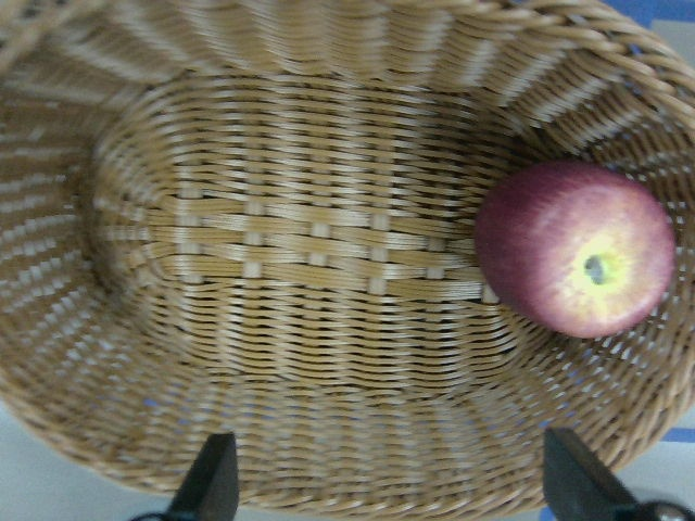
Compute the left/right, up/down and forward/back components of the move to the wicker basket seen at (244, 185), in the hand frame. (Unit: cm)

6.5 cm to the left, then 8.5 cm up, then 10.4 cm forward.

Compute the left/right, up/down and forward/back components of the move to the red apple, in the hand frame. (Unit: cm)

7.7 cm to the right, then 6.0 cm up, then 4.7 cm forward.

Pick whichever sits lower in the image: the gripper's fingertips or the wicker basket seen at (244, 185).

The gripper's fingertips.

